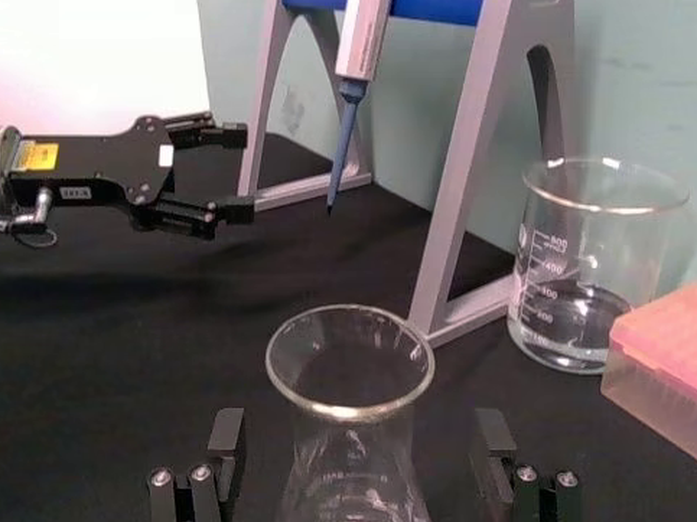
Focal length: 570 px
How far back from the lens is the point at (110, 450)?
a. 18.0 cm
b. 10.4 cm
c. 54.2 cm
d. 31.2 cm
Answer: d
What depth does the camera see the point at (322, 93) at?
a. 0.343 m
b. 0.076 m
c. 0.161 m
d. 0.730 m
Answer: d
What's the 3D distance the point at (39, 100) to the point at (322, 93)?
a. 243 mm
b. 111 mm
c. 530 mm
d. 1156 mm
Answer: c
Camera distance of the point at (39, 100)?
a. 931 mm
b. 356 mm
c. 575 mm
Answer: a
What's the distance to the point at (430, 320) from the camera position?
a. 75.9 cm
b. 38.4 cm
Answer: b
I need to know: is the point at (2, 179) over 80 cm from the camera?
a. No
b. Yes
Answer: a
